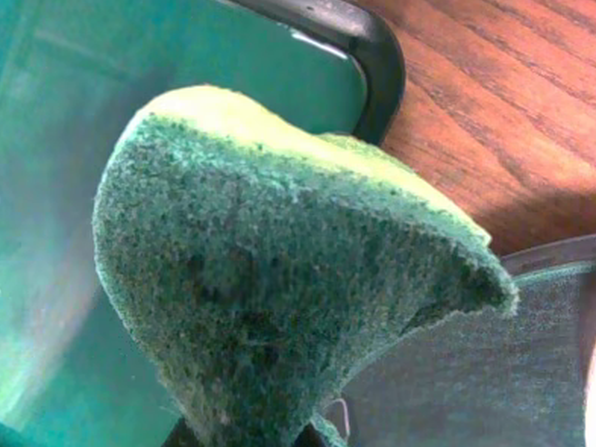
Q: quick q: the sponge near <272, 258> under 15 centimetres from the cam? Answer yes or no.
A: Yes
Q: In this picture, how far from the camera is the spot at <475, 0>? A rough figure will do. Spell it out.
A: Twenty centimetres
